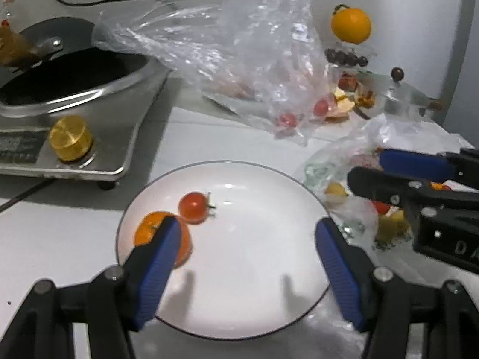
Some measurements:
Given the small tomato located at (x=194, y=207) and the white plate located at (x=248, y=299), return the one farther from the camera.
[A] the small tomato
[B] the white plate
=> A
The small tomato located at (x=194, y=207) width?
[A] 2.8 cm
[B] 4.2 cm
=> A
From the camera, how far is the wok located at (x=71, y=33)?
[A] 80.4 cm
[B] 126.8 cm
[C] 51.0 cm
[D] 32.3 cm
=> D
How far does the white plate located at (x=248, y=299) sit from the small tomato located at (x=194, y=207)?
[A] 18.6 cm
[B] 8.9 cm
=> B
